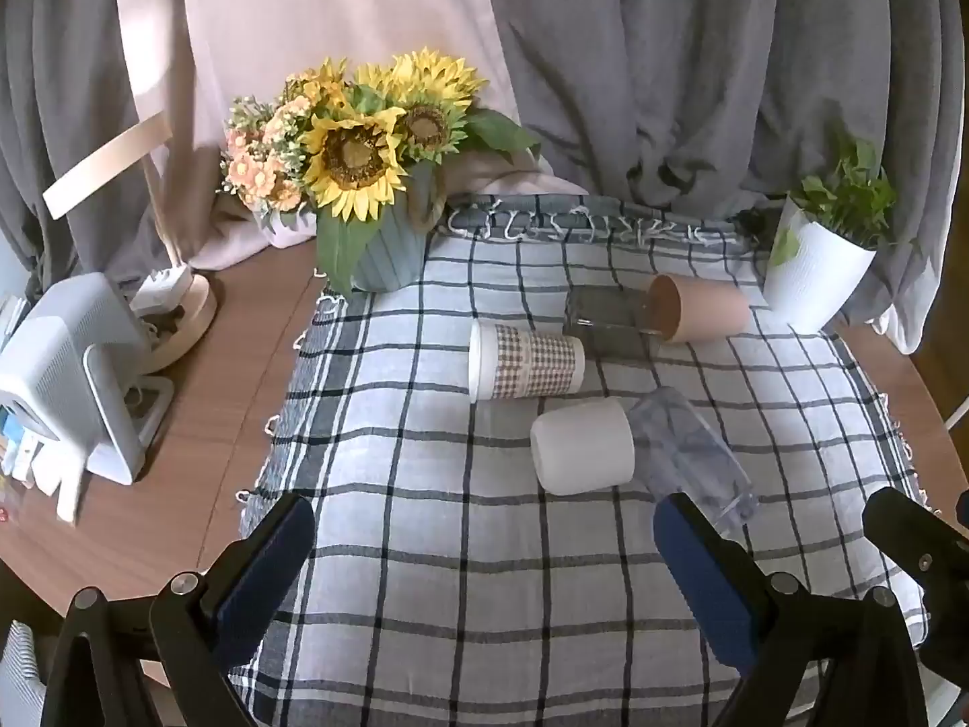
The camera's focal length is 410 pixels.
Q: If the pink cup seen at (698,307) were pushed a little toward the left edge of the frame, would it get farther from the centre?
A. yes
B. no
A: B
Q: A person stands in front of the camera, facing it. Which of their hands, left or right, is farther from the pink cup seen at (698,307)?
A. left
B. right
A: B
